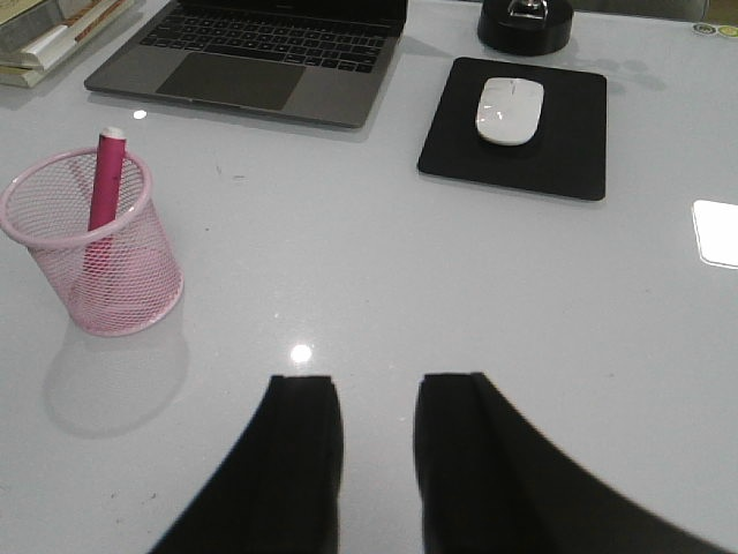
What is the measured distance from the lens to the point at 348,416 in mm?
360

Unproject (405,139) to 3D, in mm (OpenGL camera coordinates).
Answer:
(39, 121, -551)

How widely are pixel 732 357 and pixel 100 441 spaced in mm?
413

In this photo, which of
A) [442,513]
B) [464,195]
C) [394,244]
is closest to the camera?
[442,513]

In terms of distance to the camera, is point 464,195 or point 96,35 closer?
point 464,195

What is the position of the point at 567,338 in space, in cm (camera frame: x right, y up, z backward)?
(14.1, -5.2, -39.6)

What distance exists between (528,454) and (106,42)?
74.6 centimetres

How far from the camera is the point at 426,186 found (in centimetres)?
50.4

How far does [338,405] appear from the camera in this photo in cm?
10.9

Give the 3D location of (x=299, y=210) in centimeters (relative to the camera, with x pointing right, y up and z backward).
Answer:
(-5.6, 4.6, -48.6)

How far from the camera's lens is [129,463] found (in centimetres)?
34.2

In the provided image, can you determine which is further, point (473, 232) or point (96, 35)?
point (96, 35)

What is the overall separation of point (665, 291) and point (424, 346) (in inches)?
7.35

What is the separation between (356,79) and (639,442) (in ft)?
1.43

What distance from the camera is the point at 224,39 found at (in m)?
0.66

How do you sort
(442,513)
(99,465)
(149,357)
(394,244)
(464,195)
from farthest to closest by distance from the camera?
(464,195)
(394,244)
(149,357)
(99,465)
(442,513)

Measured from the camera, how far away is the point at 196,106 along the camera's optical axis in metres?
0.59

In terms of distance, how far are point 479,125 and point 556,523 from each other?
0.50 meters

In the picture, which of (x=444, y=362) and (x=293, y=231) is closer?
(x=444, y=362)

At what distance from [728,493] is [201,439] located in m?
0.31

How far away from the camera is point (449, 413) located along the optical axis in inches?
3.94

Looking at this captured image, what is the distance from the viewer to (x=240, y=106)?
0.57m

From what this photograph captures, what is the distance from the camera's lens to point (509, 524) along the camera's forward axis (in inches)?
2.96
